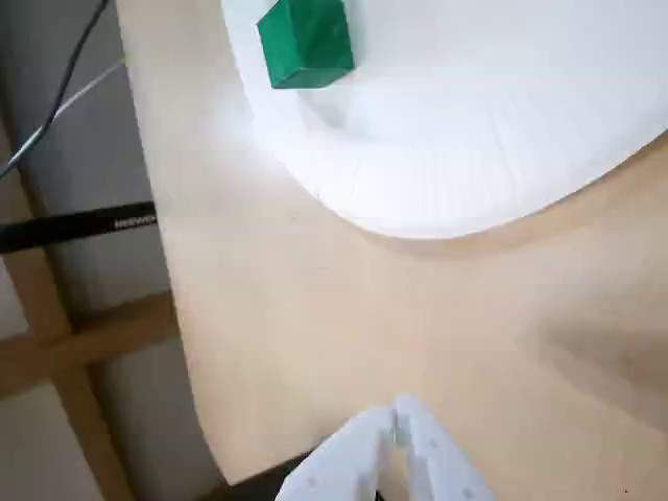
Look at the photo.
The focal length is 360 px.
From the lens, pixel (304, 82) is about 0.13 m away.
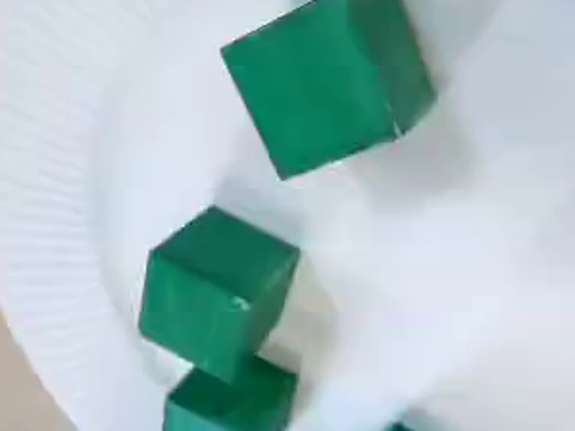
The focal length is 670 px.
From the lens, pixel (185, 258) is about 0.12 m away.
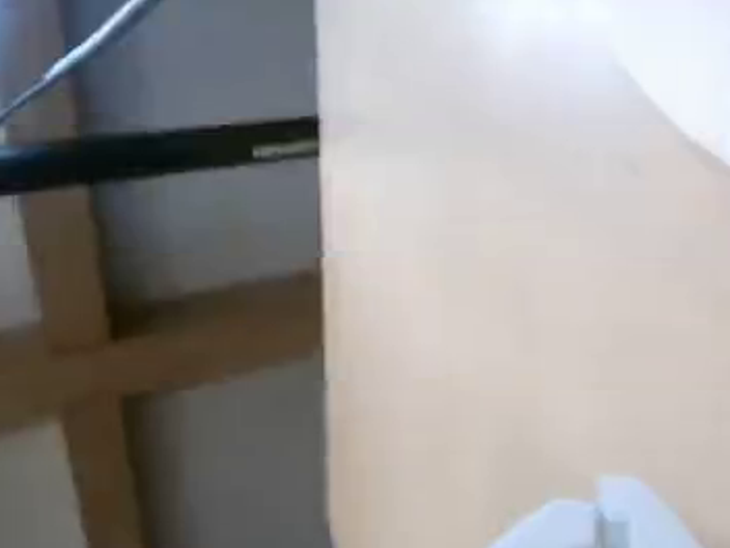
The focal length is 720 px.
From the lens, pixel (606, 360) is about 0.17 m away.
